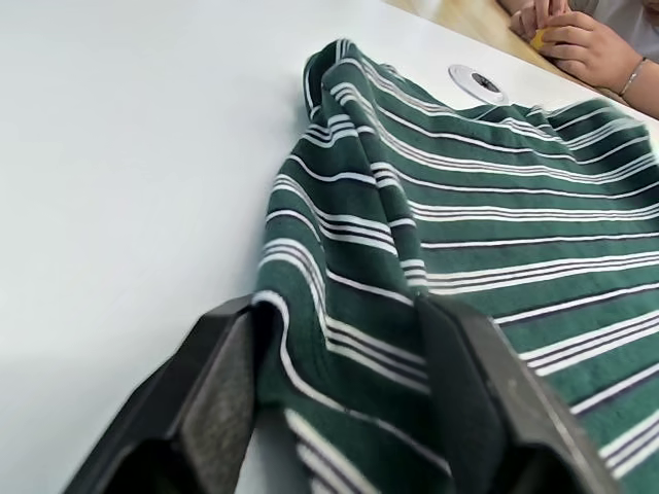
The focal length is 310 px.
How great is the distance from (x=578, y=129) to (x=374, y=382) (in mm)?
297

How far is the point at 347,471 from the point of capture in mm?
75

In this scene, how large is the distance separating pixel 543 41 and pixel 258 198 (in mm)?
603

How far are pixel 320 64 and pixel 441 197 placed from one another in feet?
0.299

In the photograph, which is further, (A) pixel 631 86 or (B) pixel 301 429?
(A) pixel 631 86

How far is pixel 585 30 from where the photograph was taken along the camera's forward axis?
0.460 metres

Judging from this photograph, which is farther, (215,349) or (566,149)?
(566,149)

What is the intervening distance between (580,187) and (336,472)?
0.754 feet

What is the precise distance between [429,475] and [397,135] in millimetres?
148

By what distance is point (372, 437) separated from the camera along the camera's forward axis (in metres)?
0.079

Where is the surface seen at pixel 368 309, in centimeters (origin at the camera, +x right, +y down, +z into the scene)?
(1.0, 1.2, 9.6)

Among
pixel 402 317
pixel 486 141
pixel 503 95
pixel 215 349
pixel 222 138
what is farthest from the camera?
pixel 503 95

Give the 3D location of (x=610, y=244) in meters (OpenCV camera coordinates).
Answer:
(0.158, -0.015, 0.179)

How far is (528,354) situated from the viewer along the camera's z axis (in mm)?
111

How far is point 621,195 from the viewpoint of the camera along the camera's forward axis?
0.229 meters

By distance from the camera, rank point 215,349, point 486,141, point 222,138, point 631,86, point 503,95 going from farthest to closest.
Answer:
point 631,86 > point 503,95 > point 486,141 > point 222,138 > point 215,349

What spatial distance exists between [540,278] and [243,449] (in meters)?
0.139

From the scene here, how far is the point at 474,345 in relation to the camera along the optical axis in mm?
65

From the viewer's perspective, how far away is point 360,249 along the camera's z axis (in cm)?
10.5

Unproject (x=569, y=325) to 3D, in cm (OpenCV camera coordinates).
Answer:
(9.5, 2.3, 12.6)

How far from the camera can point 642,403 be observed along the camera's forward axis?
11.2 cm

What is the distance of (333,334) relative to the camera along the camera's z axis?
0.090m
